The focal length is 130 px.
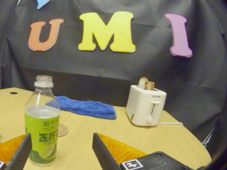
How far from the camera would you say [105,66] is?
714mm

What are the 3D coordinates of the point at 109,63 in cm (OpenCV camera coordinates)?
(-1.8, -14.2, 71.2)

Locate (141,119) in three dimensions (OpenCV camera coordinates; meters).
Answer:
(0.122, 0.152, 0.476)

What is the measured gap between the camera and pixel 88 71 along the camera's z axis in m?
0.72

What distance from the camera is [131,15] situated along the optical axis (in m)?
0.69

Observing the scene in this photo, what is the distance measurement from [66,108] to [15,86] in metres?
0.66

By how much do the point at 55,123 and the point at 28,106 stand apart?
0.05 m

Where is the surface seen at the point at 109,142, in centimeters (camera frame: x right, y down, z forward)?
(0.1, 7.1, 12.5)

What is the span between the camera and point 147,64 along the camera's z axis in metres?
0.68

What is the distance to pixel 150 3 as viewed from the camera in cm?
66.1

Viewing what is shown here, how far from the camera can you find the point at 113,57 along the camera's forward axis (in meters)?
0.71

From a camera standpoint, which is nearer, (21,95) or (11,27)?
(21,95)

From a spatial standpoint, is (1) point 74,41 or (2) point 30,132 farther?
(1) point 74,41

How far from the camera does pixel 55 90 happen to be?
2.499ft

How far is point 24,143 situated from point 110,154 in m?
0.09

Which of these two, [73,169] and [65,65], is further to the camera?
[65,65]

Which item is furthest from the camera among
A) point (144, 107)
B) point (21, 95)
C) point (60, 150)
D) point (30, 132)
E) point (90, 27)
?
point (90, 27)

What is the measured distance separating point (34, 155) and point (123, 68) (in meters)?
0.63

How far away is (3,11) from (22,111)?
3.987 feet

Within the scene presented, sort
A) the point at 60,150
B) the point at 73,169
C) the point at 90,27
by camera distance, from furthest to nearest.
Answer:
the point at 90,27, the point at 60,150, the point at 73,169

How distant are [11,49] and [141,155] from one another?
3.992ft

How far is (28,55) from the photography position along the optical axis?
776 millimetres

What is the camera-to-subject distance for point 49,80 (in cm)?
17.3
